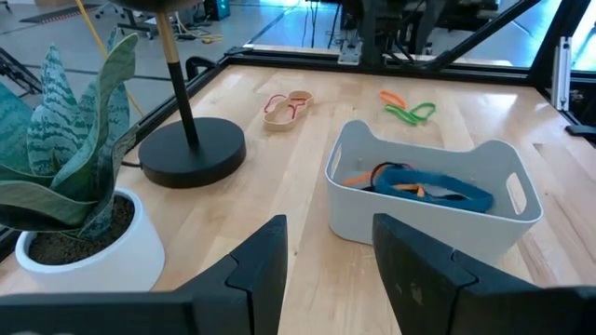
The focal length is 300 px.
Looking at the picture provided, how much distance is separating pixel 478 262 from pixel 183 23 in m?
4.526

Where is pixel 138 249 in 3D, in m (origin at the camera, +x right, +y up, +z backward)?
(-0.146, -0.072, -0.270)

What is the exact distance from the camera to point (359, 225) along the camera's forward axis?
0.312m

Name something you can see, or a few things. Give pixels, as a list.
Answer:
- tan band (286,105)

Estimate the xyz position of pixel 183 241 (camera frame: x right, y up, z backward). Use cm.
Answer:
(-13.1, -8.0, -33.8)

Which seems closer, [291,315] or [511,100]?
[291,315]

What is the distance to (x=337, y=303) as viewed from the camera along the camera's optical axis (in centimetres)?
28.0

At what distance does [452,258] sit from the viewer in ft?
0.229

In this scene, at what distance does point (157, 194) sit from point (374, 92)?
46.9 cm

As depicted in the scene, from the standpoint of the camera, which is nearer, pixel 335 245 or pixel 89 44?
pixel 335 245

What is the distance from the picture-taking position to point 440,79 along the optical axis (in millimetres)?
697

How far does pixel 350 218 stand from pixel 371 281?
2.55 inches

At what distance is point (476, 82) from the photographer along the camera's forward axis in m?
0.683

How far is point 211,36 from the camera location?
11.899ft

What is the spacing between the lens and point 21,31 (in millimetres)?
3879

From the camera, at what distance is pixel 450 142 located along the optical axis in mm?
490

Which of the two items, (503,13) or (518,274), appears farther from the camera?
(503,13)
